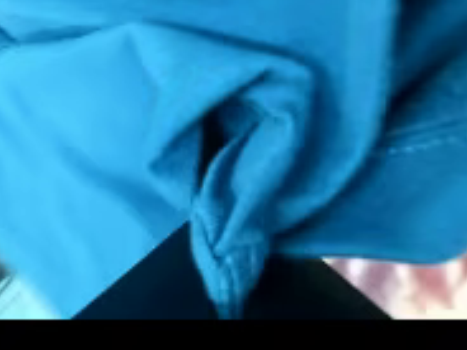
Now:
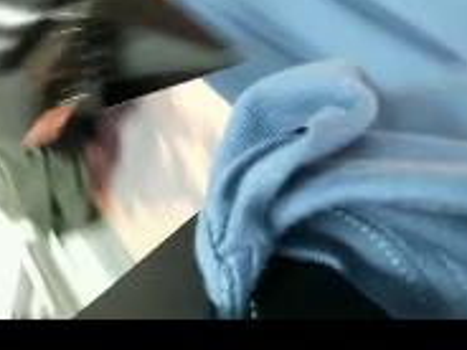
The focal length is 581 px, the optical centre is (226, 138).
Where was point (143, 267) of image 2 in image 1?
on the gripper
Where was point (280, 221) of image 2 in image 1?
moved
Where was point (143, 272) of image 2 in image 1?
on the gripper
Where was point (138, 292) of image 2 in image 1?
on the gripper
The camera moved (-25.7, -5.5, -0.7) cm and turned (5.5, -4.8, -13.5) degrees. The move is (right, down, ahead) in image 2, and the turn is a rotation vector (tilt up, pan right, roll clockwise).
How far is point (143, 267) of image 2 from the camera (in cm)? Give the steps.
In image 1: it moves with the camera, so can't triangulate
Depth by eye ≈ 14.1 cm
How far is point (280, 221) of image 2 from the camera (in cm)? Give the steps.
In image 1: it moved, so can't triangulate
Depth by eye ≈ 14.5 cm
